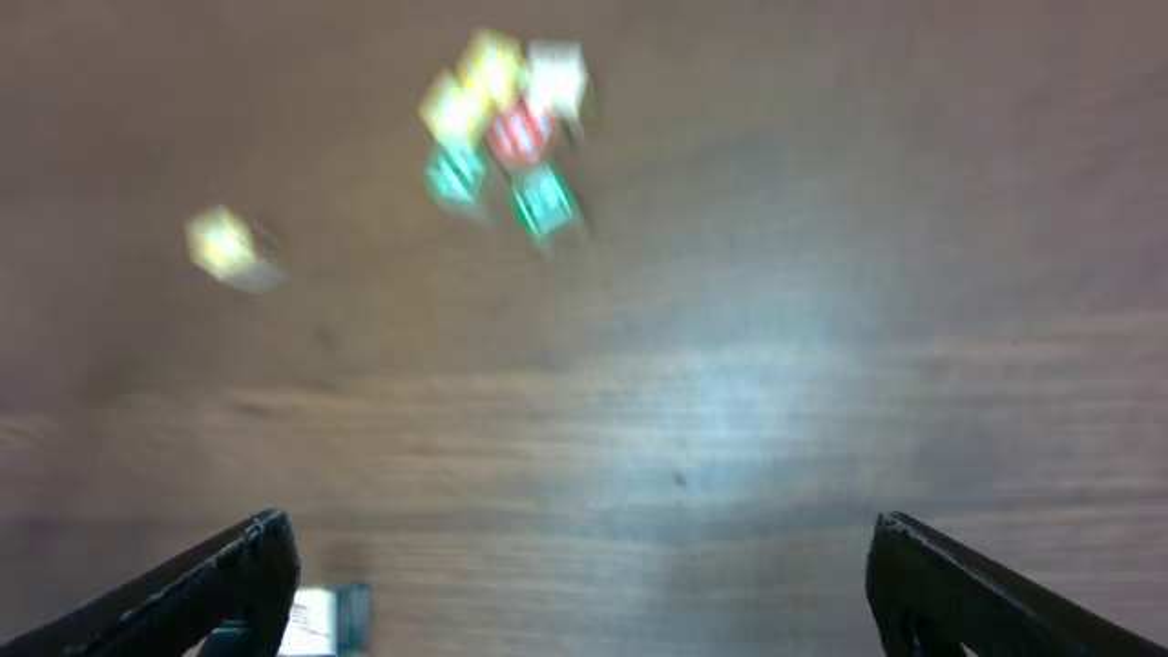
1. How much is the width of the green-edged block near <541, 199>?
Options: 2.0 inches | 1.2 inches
1.2 inches
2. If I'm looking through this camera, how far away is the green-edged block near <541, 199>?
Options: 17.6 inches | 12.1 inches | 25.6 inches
12.1 inches
